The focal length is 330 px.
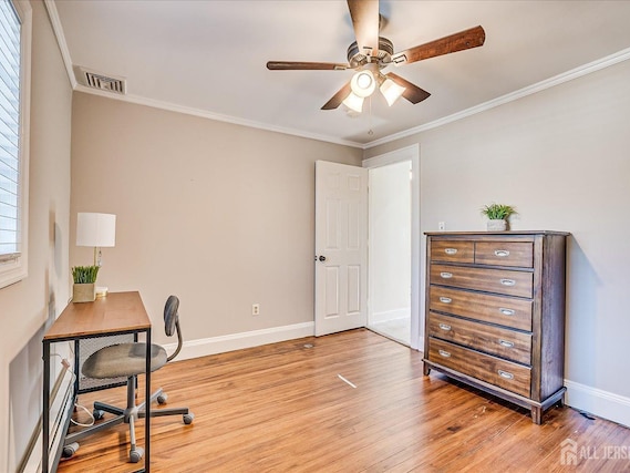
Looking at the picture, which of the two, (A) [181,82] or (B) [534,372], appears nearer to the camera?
(B) [534,372]

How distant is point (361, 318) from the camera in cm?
432

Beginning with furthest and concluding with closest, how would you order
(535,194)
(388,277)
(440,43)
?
(388,277), (535,194), (440,43)

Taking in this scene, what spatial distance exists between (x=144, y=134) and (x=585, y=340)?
3.95 metres

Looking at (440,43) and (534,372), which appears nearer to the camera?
(440,43)

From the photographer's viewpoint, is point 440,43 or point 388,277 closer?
point 440,43

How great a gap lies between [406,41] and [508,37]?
61 cm

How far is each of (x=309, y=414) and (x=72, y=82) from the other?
3092 millimetres

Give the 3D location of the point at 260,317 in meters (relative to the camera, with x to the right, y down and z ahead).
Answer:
(-0.60, 0.89, 3.69)

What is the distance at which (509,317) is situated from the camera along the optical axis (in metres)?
2.30

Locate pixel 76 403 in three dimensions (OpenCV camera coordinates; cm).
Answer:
(-166, 117, 236)

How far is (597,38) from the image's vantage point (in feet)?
6.51

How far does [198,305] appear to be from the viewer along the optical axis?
333cm

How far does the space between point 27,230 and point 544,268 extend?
2904 mm

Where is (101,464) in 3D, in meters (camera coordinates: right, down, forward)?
(-1.13, 1.21, 1.79)

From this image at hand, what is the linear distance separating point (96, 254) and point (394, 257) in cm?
366

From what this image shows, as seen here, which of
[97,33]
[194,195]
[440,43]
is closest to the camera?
[440,43]

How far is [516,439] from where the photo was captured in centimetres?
198

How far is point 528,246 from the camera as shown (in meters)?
2.21

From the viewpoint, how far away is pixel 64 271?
8.55 feet

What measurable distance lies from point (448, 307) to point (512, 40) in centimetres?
193

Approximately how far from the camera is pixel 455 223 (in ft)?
10.6

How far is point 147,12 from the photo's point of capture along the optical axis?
6.15 feet
